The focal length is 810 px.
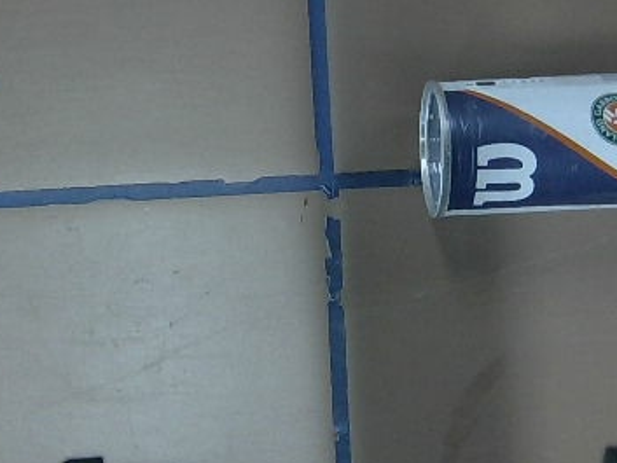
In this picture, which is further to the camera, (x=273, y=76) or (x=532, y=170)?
(x=273, y=76)

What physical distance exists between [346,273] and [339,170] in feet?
0.209

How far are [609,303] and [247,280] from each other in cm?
22.2

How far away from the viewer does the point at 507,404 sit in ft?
1.688

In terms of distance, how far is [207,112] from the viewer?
480 mm

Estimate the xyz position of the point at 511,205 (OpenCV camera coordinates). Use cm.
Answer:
(10.7, -1.4, 42.9)

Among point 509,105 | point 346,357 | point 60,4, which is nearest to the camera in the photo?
point 509,105

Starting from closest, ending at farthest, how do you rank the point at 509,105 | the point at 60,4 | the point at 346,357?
the point at 509,105 < the point at 60,4 < the point at 346,357

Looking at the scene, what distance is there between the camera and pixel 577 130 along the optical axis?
41.1 cm

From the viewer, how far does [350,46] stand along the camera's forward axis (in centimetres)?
47.4

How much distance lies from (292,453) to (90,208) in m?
0.198

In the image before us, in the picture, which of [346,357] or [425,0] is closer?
[425,0]

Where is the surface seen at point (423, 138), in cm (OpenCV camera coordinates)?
(6.7, -5.4, 47.0)

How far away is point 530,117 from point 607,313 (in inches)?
6.27

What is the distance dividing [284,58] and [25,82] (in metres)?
0.155

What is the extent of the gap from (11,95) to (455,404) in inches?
13.03

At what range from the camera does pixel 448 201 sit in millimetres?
425

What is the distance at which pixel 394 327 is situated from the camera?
50.5 cm

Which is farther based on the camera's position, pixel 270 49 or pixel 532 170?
pixel 270 49

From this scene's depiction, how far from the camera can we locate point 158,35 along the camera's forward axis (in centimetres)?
47.1

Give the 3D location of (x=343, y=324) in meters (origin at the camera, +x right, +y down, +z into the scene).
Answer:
(0.021, 0.057, 0.504)

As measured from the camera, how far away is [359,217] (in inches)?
19.39

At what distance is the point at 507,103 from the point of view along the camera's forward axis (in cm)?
41.4
